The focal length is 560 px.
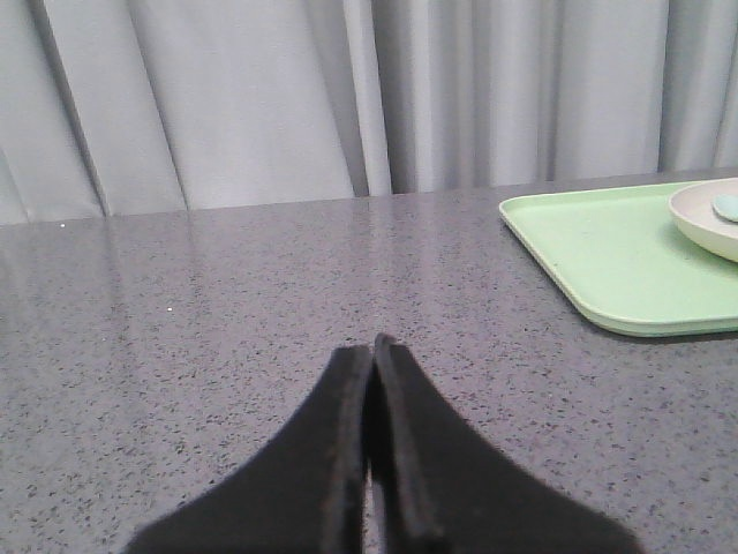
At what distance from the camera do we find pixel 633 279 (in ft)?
1.25

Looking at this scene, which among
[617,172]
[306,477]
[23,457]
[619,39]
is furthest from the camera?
[617,172]

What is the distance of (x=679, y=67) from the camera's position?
0.64 metres

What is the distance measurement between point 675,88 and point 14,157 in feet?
2.43

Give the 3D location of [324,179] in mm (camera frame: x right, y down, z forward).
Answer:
(-52, -82, 648)

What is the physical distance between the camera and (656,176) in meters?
0.65

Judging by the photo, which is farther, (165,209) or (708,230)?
(165,209)

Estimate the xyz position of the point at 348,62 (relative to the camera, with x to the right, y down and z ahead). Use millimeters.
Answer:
(-23, -202, 610)

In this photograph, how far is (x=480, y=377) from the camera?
0.946 feet

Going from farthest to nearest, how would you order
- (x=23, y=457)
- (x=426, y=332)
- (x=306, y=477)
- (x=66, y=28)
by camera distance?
(x=66, y=28), (x=426, y=332), (x=23, y=457), (x=306, y=477)

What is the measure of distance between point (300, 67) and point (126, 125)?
0.651 ft

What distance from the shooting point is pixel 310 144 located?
63.2 cm

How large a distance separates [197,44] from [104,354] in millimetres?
371

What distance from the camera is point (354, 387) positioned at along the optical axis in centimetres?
9.8

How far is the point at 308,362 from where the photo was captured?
0.32 meters

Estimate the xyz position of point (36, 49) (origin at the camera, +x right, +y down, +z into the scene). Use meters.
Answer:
(-0.342, -0.207, 0.585)

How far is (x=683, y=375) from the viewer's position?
0.28 meters

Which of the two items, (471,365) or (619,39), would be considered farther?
(619,39)

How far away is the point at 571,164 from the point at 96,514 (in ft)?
1.96

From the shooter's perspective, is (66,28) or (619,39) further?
(619,39)

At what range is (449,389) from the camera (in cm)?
28.1

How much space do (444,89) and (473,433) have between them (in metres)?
0.58

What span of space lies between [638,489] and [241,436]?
6.53 inches
